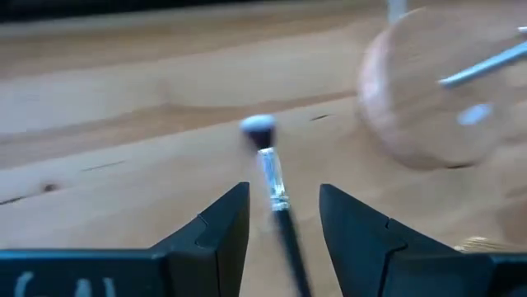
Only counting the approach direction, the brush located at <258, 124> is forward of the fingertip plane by 10.1cm.
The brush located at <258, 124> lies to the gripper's left.
